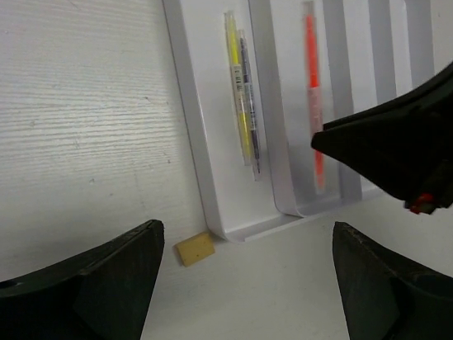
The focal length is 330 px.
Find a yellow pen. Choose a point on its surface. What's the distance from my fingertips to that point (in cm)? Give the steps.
Where the fingertips would meet: pixel (246, 228), depth ≈ 14.9 cm
Yellow pen: pixel (237, 75), depth ≈ 32.4 cm
Forward = object depth − fingertip depth = 32.4 − 14.9 = 17.5 cm
Right of the fingertips ≈ -1.5 cm
Down from the fingertips ≈ -13.3 cm
Total distance = √(forward² + right² + down²) = √(17.5² + (-1.5)² + (-13.3)²) = 22.0 cm
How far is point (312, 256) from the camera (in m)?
0.395
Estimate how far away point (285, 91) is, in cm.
36.0
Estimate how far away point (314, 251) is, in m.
0.397
